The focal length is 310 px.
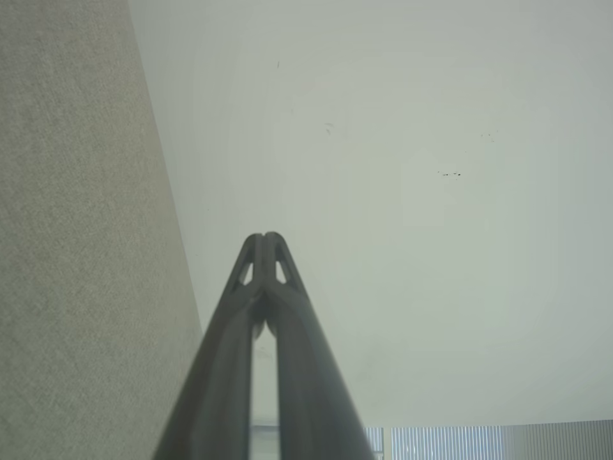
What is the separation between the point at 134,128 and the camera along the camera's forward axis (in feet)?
0.912

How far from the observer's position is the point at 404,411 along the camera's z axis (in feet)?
3.617

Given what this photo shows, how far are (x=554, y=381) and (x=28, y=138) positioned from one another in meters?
1.322

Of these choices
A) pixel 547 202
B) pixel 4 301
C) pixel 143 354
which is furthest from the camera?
pixel 547 202

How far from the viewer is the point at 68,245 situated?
0.186 m

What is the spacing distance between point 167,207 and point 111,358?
0.185 metres

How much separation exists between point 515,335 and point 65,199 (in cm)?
107.0

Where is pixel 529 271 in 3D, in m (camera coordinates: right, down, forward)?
(0.554, 0.103, 0.818)

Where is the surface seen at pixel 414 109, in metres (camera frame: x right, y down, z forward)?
(0.193, -0.217, 0.569)

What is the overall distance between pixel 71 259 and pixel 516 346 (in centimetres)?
109.5

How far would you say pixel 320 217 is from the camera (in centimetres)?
68.3

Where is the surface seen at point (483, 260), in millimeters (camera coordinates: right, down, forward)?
(437, 76, 809)

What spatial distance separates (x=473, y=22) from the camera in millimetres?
497

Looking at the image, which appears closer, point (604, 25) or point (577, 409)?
point (604, 25)

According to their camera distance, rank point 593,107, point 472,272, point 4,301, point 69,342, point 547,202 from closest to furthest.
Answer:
point 4,301, point 69,342, point 593,107, point 547,202, point 472,272

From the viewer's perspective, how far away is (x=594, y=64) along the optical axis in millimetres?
556

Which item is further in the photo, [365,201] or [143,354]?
[365,201]

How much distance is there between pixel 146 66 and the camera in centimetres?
47.2

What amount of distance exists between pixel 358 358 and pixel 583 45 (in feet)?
3.015

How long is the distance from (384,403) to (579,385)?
23.16 inches

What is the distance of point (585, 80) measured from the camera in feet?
1.873

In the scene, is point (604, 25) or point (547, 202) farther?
point (547, 202)

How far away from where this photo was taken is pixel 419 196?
67.9 cm
